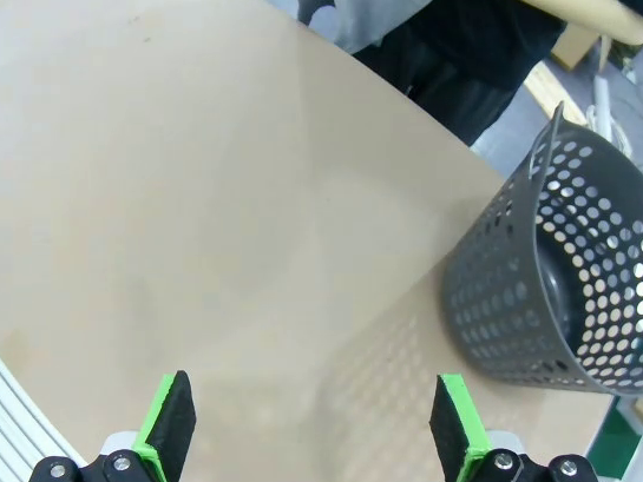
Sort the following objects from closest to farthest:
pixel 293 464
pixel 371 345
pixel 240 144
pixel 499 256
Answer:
pixel 499 256 → pixel 293 464 → pixel 371 345 → pixel 240 144

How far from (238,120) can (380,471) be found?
422 mm

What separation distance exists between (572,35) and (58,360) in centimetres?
256.9

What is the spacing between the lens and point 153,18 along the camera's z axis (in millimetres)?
541

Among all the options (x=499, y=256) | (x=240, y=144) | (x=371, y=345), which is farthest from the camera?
(x=240, y=144)

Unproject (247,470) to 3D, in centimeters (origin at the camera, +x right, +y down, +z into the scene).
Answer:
(-7.0, 21.6, 35.9)

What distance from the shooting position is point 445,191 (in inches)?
20.17

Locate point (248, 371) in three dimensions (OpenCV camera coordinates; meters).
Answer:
(-0.070, 0.125, 0.394)

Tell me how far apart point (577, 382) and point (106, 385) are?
0.417 m

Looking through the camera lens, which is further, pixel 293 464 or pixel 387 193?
pixel 387 193

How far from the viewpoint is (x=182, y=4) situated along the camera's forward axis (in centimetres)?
56.0

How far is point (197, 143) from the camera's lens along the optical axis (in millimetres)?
475

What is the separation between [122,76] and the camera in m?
0.494

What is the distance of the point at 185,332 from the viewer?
0.397 meters

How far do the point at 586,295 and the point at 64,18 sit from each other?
0.839m

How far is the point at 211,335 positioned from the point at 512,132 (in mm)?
1760

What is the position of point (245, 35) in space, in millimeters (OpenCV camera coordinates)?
(-105, -291, 551)

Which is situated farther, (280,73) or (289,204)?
(280,73)

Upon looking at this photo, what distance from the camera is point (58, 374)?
355 millimetres

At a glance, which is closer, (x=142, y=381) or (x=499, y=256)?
(x=499, y=256)

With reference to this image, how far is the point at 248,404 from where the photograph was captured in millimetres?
383

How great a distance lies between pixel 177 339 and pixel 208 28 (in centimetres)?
43.0

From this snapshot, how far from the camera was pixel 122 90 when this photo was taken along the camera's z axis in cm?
48.6
